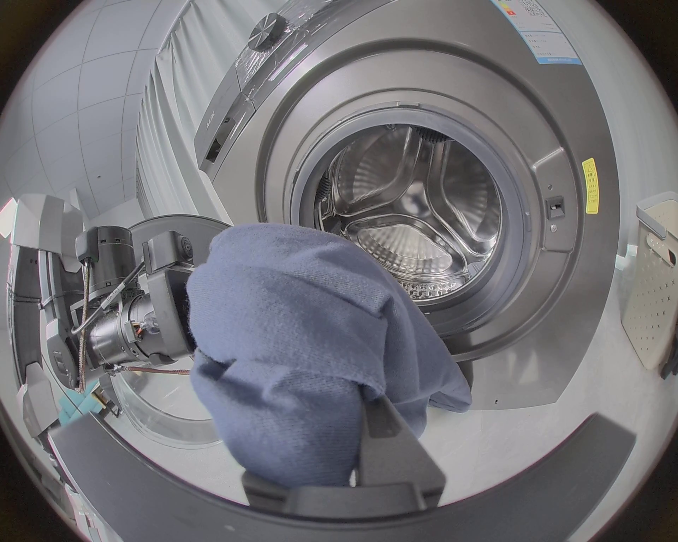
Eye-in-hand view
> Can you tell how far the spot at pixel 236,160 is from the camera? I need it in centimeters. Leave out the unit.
25.6
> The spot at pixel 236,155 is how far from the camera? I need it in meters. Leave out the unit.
0.250
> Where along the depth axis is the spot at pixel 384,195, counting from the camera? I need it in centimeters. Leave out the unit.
46.7
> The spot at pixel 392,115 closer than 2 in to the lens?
Nope
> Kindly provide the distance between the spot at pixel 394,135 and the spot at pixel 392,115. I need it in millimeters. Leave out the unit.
315
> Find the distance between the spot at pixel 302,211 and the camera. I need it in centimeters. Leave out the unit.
26.8
